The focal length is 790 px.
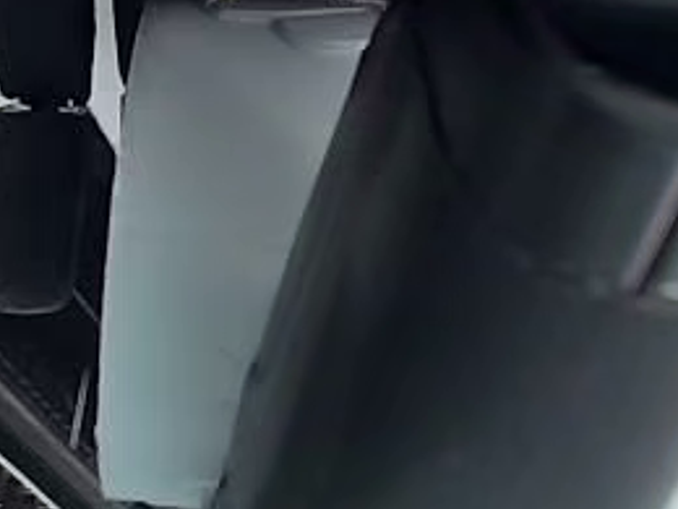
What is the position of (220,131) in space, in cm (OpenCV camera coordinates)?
(-1.4, -1.4, 9.0)

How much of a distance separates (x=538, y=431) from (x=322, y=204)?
2.4cm

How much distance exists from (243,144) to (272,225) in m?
0.01

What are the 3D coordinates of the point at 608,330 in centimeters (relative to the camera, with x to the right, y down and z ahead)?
(1.7, 0.5, 5.3)

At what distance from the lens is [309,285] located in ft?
0.21

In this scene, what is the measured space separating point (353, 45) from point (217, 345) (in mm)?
39

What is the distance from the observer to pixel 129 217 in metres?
0.09

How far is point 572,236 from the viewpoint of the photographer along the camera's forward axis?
0.05 metres

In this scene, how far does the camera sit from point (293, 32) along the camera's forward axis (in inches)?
3.77

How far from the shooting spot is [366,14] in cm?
9.8

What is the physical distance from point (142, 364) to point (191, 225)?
17mm

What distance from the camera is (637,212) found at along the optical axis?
0.05 meters

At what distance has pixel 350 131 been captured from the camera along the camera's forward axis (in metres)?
0.06

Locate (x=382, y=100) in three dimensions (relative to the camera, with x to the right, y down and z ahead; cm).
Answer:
(0.3, -1.1, 5.7)

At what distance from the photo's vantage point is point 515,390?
0.06 m

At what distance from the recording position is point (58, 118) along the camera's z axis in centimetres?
14.6
